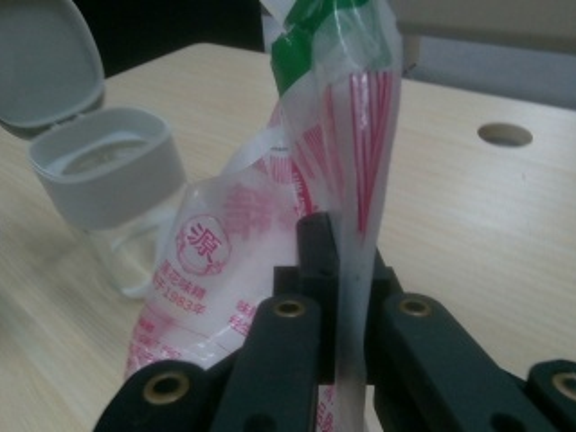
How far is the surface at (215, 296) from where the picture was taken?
16.0 centimeters.
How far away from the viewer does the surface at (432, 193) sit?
32.7 centimeters.
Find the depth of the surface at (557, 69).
191.9 centimeters.
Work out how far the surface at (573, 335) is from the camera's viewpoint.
21.8 centimeters.
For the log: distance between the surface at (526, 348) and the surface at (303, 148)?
18.2 centimeters.
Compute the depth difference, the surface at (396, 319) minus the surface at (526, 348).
-14.8 centimeters.
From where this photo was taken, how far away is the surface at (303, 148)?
12.9 centimeters.
